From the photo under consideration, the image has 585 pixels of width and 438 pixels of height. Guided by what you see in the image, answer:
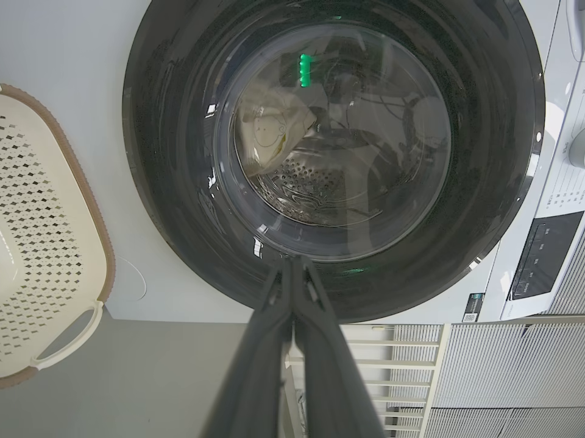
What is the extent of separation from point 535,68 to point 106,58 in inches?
17.07

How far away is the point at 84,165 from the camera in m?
0.397

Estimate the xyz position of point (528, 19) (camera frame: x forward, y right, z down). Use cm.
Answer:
(23.3, 20.3, -17.2)

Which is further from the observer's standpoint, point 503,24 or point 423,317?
point 423,317

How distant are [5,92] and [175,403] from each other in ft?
2.675

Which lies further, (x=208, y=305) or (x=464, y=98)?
(x=208, y=305)

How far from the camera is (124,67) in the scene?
326mm

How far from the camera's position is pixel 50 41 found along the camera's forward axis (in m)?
0.322

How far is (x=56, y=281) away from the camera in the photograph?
15.88 inches

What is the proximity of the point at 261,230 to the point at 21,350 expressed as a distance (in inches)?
11.76

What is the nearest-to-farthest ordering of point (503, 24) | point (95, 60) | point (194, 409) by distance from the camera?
point (503, 24) → point (95, 60) → point (194, 409)

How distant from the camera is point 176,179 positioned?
34.9 cm

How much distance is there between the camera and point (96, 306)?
379 millimetres

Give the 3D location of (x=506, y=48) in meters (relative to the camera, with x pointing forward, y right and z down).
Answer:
(0.245, 0.189, -0.152)

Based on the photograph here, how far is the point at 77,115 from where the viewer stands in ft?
1.190

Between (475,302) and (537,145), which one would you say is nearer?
(537,145)

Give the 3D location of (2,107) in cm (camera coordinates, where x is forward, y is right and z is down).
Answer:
(30.4, -31.0, -11.9)

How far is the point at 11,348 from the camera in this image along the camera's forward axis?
0.318 metres

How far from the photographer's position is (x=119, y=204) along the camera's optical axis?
42.2 cm

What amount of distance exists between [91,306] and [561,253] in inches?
24.28

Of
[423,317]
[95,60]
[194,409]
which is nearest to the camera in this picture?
[95,60]

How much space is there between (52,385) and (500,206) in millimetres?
669

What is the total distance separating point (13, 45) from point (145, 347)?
2.033ft
